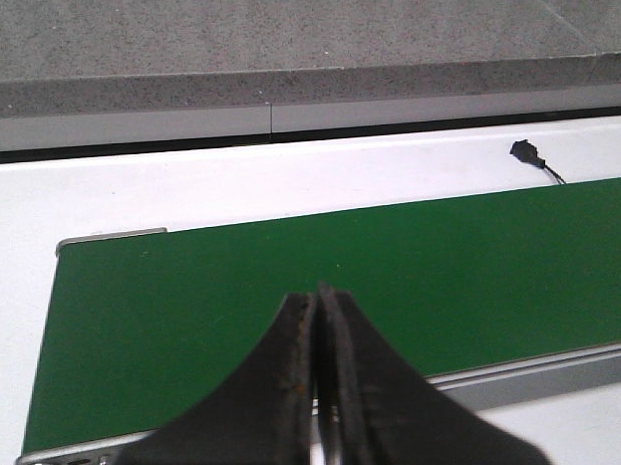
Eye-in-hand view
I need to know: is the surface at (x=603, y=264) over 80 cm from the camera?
no

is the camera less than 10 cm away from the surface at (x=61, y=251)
no

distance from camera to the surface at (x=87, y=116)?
Somewhere near 50.5 cm.

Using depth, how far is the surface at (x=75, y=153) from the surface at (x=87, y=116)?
It comes to 5.4 cm.

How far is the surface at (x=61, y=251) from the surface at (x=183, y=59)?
roughly 24.2 cm

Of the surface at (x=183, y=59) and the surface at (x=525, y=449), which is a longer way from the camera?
The surface at (x=183, y=59) is further.

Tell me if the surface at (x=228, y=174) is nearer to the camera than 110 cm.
yes

